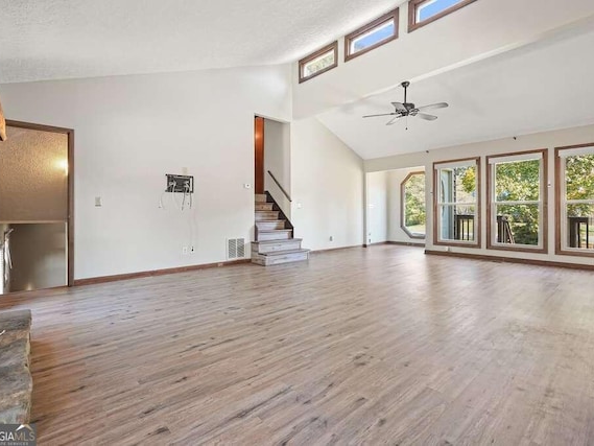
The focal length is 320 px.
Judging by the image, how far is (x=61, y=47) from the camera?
11.1ft

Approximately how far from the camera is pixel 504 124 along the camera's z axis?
249 inches

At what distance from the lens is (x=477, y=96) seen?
577 cm

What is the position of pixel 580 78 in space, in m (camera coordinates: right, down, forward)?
(4.37, -2.21, 4.79)

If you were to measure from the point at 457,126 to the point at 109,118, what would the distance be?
6641mm

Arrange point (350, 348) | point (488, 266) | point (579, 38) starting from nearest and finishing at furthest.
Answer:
point (350, 348), point (579, 38), point (488, 266)

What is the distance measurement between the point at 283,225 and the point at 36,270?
4.72 metres

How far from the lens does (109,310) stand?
3.48 meters

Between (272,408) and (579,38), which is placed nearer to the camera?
(272,408)

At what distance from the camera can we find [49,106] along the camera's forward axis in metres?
4.41

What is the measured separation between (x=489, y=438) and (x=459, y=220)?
7.09 meters

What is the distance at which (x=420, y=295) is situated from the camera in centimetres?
399

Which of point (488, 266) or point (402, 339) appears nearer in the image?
point (402, 339)

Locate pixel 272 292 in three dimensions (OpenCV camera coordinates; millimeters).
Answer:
(-311, 919, 4184)

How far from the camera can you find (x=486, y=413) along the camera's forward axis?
5.34 ft

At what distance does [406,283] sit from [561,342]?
86.4 inches

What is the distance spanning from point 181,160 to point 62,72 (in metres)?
1.96

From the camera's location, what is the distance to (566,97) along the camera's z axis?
5232 millimetres

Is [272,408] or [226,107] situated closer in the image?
[272,408]

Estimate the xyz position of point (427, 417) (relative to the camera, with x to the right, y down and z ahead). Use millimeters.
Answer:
(666, 989, 1604)

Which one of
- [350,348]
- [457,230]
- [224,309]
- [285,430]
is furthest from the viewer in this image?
[457,230]

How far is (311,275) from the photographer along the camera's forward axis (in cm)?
534

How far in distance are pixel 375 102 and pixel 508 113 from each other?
252 cm
